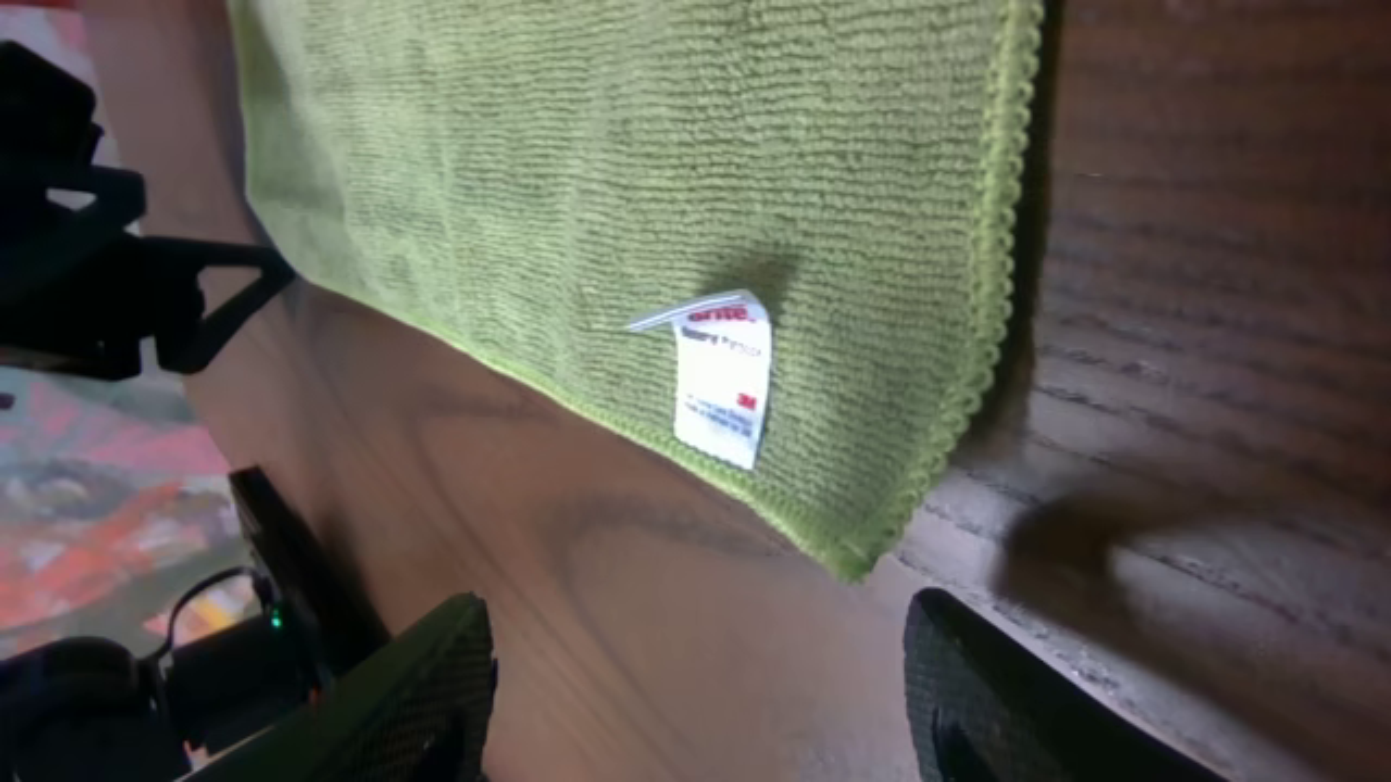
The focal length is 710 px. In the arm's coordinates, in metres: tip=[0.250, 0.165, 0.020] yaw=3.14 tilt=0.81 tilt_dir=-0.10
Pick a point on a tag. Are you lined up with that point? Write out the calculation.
Tag: pixel (722, 326)
Where the gripper would land if it went straight down: (808, 568)
Error right in the picture: about -0.025 m
Error up in the picture: about 0.034 m
Picture right, in the arm's axes = (cos(yaw), sin(yaw)) = (cos(3.14), sin(3.14)) = (-1.000, 0.002)
Picture up, in the arm's axes = (-sin(yaw), cos(yaw)) = (-0.002, -1.000)
Move = error right * picture right + error up * picture up = -0.025 * (-1.000, 0.002) + 0.034 * (-0.002, -1.000) = (0.025, -0.034) m
Target = tip + move = (0.250, 0.165) + (0.025, -0.034) = (0.275, 0.131) m
Length of the move = sqrt(0.025^2 + (-0.034)^2) = 0.042 m
Lined up (within 0.02 m)? 0.042 >= 0.02, so no
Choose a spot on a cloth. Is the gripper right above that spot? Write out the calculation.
Cloth: pixel (544, 166)
Where the gripper would land if it went straight down: (808, 568)
Error right in the picture: about -0.080 m
Error up in the picture: about 0.058 m
Picture right, in the arm's axes = (cos(yaw), sin(yaw)) = (cos(3.14), sin(3.14)) = (-1.000, 0.002)
Picture up, in the arm's axes = (-sin(yaw), cos(yaw)) = (-0.002, -1.000)
Move = error right * picture right + error up * picture up = -0.080 * (-1.000, 0.002) + 0.058 * (-0.002, -1.000) = (0.080, -0.058) m
Target = tip + move = (0.250, 0.165) + (0.080, -0.058) = (0.330, 0.107) m
Length of the move = sqrt(0.080^2 + (-0.058)^2) = 0.099 m
Lined up (within 0.02 m)? 0.099 >= 0.02, so no
